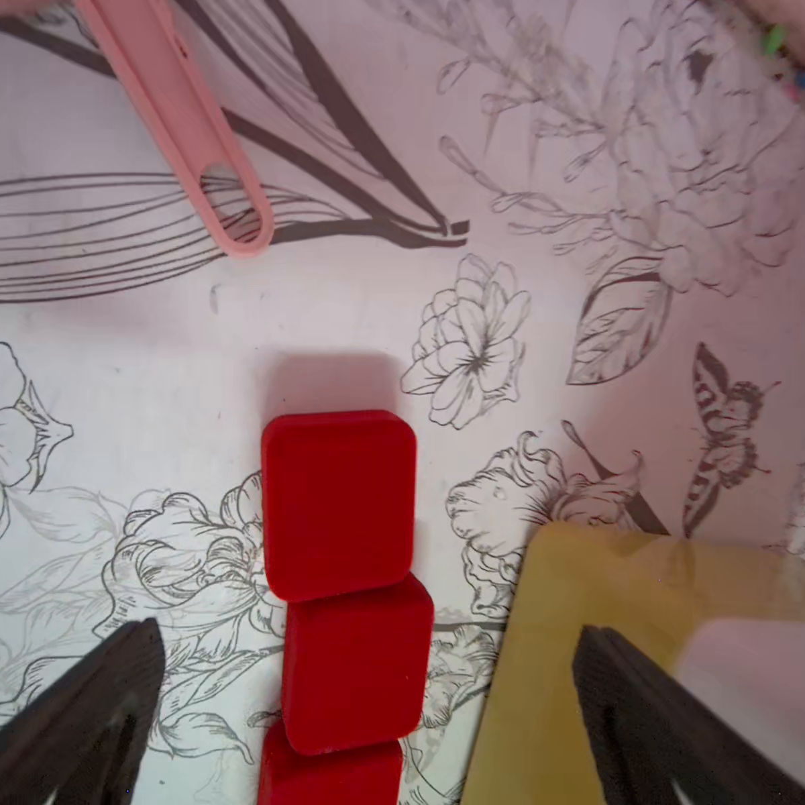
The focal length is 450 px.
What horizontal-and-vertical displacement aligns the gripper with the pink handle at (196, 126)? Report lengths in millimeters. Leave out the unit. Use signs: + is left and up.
[54, 94]
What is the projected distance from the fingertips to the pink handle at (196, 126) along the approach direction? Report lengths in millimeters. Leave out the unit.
96
